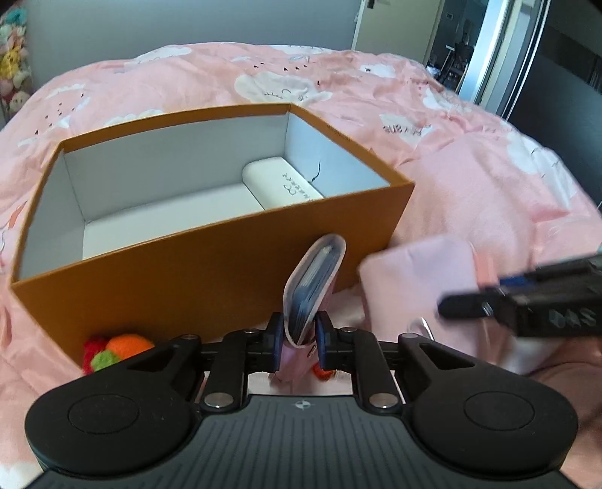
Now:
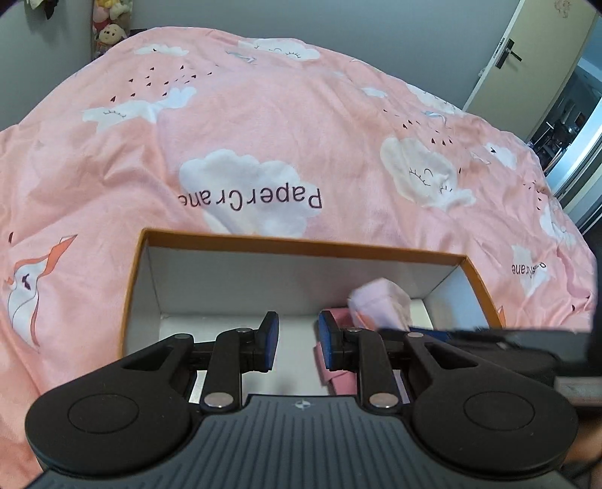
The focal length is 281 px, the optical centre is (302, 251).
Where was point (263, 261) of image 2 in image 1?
[130, 142]
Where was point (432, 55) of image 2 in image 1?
[304, 19]
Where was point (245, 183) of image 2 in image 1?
hidden
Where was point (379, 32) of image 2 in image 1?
[250, 16]
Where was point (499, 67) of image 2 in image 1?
[370, 7]
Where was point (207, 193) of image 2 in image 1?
hidden
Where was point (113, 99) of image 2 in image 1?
[36, 132]
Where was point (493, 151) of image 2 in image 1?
[368, 69]
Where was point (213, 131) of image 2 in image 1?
[105, 111]
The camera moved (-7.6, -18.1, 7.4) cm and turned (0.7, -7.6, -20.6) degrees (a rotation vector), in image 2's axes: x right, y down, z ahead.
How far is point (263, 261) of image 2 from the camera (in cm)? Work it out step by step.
In image 1: (130, 142)
Lens distortion: too large to triangulate
Depth by eye ≈ 20.3 cm
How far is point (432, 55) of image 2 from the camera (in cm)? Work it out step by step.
In image 1: (304, 19)
Lens distortion: too large to triangulate
Depth by eye ≈ 133.9 cm
